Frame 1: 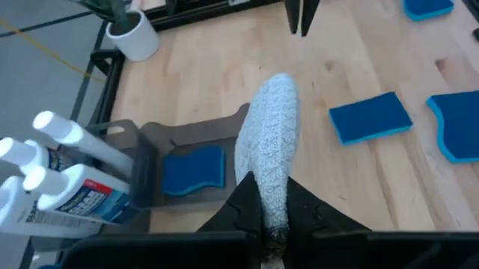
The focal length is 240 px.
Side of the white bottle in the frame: left.
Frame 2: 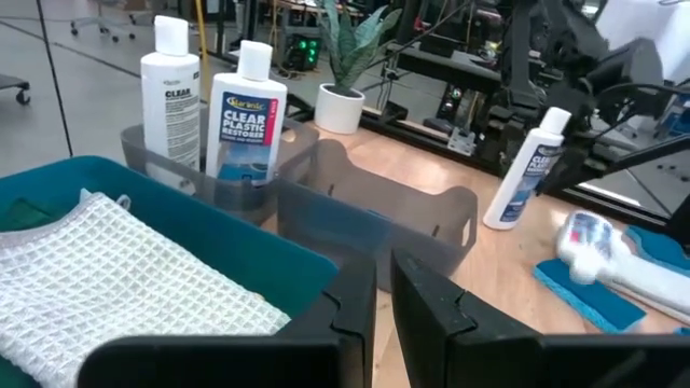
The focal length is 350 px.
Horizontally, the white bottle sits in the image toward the right.
